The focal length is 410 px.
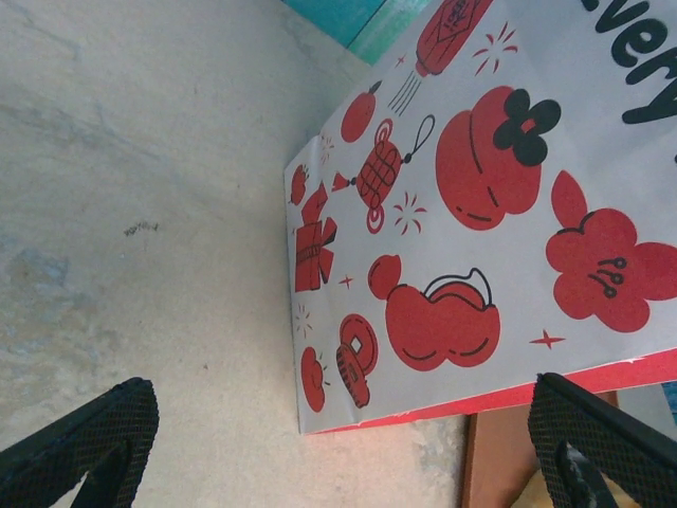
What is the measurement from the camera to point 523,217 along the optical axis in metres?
0.153

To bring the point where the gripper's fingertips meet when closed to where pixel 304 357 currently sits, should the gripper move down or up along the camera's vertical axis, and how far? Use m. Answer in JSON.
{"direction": "down", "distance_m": 0.034}

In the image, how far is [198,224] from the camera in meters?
0.285

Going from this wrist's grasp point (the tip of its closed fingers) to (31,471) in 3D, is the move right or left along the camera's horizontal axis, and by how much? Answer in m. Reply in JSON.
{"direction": "left", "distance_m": 0.046}

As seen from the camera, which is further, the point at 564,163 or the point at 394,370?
the point at 394,370

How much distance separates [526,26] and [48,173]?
0.847ft

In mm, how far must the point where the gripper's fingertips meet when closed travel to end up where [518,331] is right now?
87

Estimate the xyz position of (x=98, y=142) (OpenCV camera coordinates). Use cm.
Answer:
(-15.6, -7.2, 26.4)

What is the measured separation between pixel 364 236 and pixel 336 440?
0.148 metres

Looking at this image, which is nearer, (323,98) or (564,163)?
(564,163)

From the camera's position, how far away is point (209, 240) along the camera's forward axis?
285 mm

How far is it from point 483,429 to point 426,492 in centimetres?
9.0

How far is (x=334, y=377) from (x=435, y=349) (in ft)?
0.261

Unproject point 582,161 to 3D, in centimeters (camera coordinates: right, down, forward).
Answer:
(8.1, -3.1, 13.7)

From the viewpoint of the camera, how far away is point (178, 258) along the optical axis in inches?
10.46

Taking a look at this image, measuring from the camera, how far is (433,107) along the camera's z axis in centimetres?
20.0

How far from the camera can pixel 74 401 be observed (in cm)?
20.3

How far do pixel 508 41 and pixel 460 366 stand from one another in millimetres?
135

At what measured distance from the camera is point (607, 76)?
13.3 centimetres

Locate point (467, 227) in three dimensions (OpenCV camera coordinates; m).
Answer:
(0.053, -0.011, 0.173)

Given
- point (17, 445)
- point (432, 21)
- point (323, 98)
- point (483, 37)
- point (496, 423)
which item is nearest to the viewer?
point (17, 445)

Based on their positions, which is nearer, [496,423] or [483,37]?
[483,37]

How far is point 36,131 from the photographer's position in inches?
9.54

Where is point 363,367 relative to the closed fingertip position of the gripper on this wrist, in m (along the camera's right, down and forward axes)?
(0.012, 0.027, 0.125)

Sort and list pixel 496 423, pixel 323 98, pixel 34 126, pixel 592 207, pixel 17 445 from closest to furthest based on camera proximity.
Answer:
pixel 17 445, pixel 592 207, pixel 34 126, pixel 496 423, pixel 323 98

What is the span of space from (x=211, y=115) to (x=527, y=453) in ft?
1.378

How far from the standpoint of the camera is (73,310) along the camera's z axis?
0.218 metres
